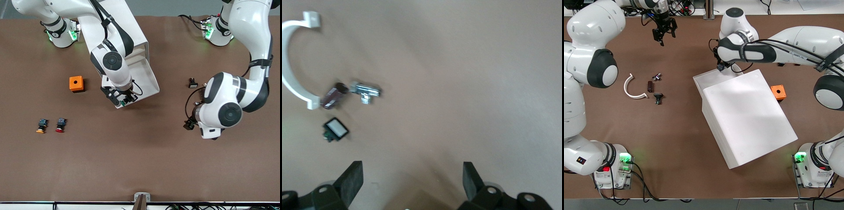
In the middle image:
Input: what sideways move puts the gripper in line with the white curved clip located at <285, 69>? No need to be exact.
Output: About 29 cm to the left, I think.
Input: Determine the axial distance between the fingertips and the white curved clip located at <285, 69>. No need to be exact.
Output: Approximately 21 cm.
